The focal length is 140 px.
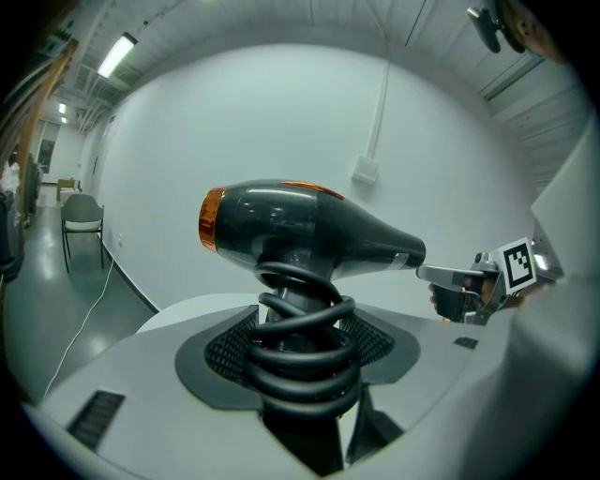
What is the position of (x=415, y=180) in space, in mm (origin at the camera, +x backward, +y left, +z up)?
(-488, -501, 252)

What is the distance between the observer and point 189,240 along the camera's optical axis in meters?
0.641

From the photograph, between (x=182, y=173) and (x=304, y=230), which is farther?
(x=182, y=173)

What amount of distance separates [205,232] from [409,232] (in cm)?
67.7

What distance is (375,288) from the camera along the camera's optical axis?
1.810 feet

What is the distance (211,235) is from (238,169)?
0.607 metres

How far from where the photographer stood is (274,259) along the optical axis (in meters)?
0.094

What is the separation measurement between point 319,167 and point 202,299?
0.636m

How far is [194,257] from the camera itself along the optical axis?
64.8 cm

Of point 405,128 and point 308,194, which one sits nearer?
point 308,194

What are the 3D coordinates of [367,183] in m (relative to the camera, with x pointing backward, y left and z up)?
(-0.507, -0.268, 0.219)

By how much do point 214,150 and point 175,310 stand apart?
2.298 feet

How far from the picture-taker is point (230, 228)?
0.087m

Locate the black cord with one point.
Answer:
(301, 342)

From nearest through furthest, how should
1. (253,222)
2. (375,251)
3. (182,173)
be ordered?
(253,222) → (375,251) → (182,173)

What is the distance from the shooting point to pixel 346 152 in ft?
1.671

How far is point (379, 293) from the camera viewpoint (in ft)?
1.810

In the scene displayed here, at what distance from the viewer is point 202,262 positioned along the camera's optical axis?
644mm
